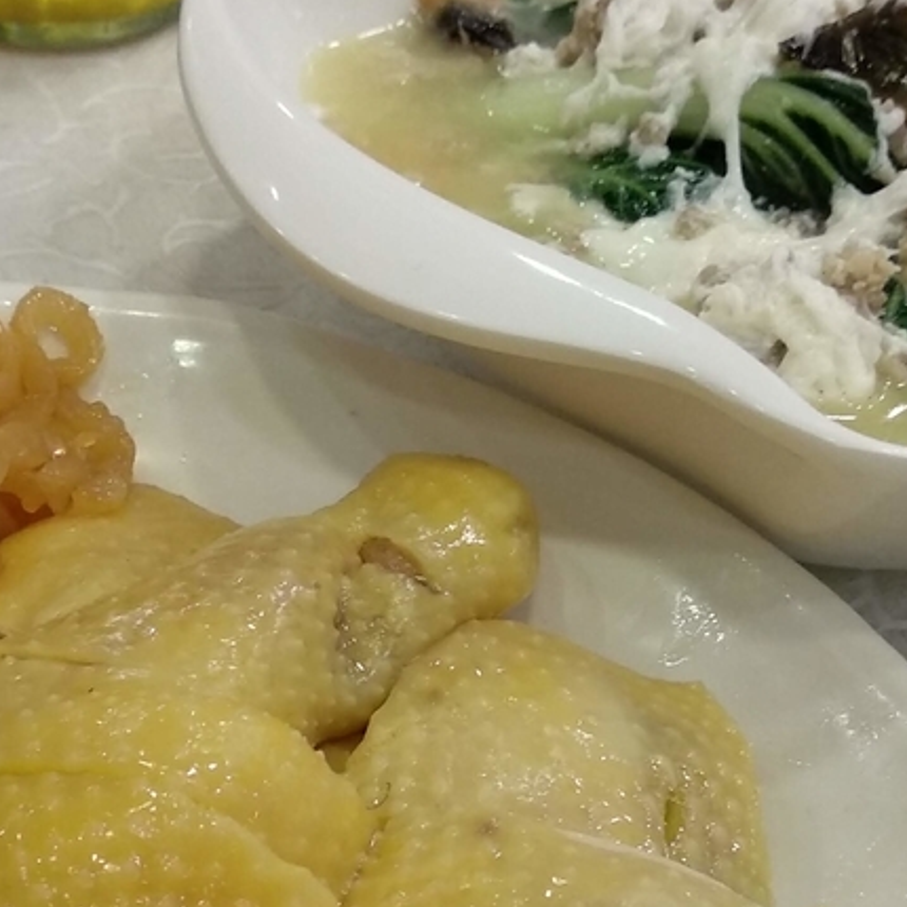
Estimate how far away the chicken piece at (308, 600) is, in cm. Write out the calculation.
Opposite edges: (74, 661), (485, 463)
Real size ≈ 6.2 cm
Size in the image = √((485 - 74)² + (661 - 463)²) = 456 px
Focal length ≈ 1900 px
Distance = focal length · real size / size in the image = 1900 · 6.2 / 456 = 25.8 cm
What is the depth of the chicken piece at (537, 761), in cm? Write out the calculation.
Opposite edges: (349, 758), (768, 851)
Real size ≈ 5.4 cm
Size in the image = √((768 - 349)² + (851 - 758)²) = 429 px
Distance = focal length · real size / size in the image = 1900 · 5.4 / 429 = 23.9 cm
